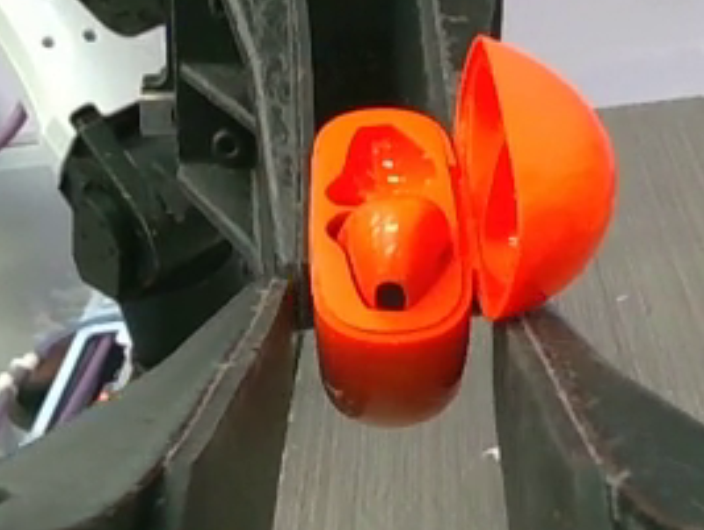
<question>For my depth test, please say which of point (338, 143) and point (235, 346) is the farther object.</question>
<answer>point (338, 143)</answer>
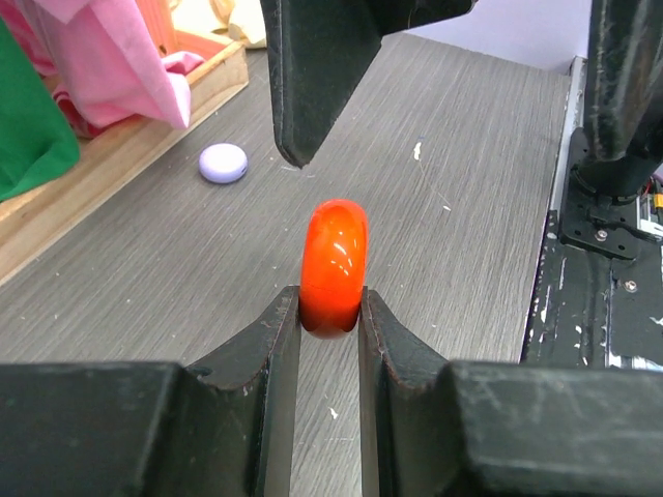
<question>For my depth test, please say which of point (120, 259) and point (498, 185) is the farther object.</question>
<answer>point (498, 185)</answer>
